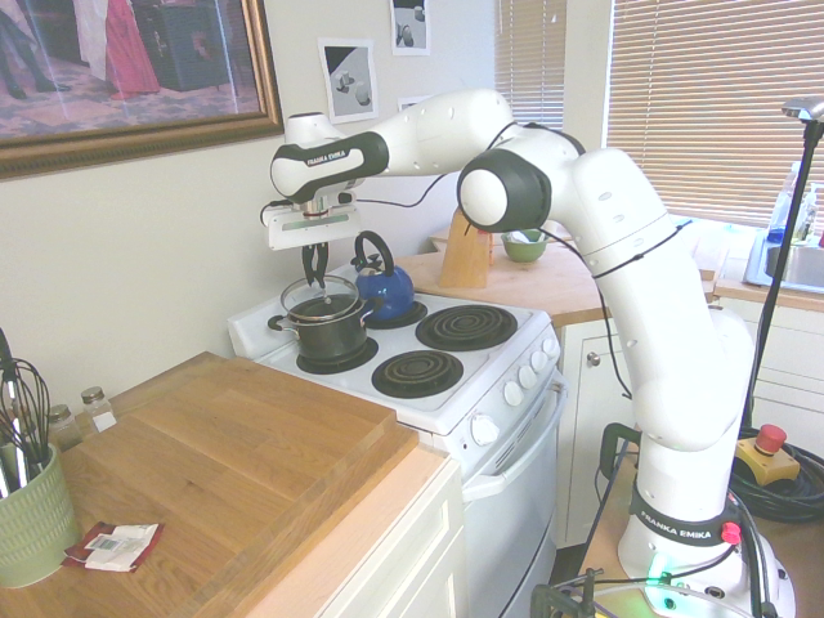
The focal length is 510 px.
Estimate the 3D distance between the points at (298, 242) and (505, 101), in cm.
52.4
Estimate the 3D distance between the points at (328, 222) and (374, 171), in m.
0.32
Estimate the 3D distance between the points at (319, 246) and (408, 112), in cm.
41.6
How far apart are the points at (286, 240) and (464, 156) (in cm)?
46.2
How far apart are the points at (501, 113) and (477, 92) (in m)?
0.04
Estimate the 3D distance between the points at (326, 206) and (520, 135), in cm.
45.8
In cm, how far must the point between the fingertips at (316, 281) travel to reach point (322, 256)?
6.2
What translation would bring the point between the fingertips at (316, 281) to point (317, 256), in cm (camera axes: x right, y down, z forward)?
1.0, -5.0, -3.7
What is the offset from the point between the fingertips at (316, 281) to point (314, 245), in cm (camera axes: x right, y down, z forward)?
0.5, -7.3, -4.1
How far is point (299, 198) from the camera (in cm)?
86.3
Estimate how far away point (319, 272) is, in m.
1.10
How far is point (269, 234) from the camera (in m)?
1.00
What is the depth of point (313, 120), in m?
0.92
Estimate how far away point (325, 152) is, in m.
0.79
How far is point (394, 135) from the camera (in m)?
0.74
